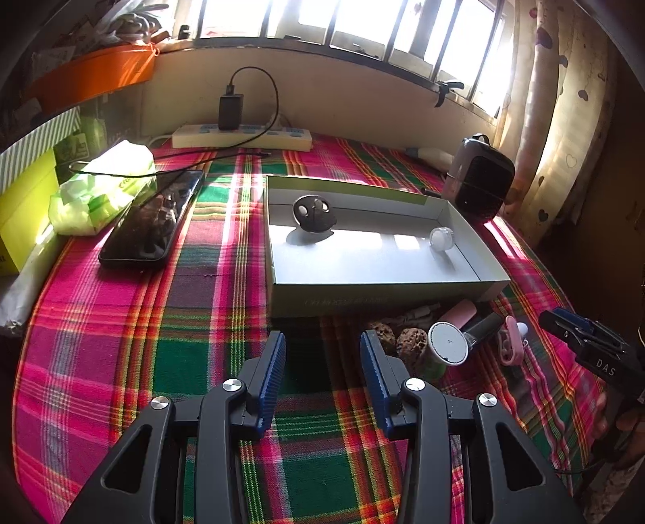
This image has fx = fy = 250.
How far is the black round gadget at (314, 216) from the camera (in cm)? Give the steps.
True span: about 4.2 cm
Endpoints: (304, 195), (322, 233)
Span in pixels = sqrt((322 - 304)^2 + (233 - 195)^2) = 42 px
Distance from the camera = focal length * true span / span in pixels = 250 * 4.2 / 42 = 25.0 cm
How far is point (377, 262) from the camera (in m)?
0.232
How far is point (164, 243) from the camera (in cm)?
18.0
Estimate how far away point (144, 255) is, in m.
0.168
